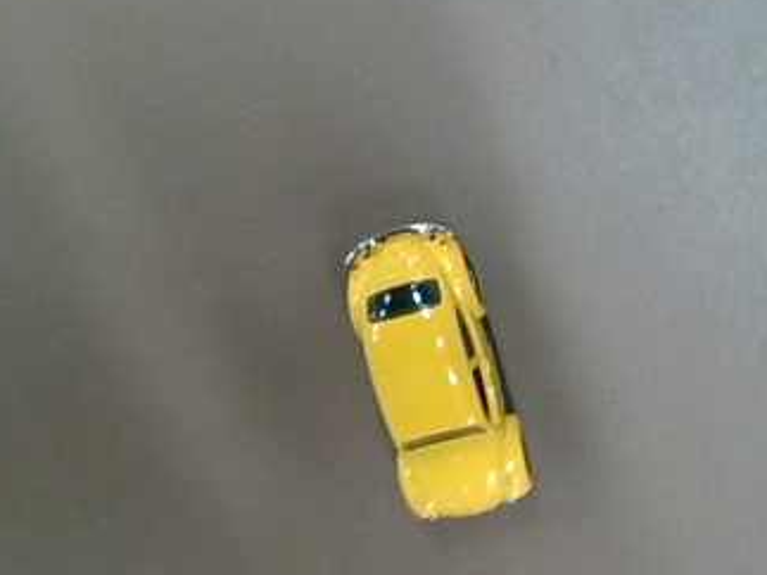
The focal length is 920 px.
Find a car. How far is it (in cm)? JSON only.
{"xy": [435, 378], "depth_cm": 31.1}
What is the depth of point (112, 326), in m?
0.359
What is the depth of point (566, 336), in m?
0.338
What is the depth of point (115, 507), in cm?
37.4
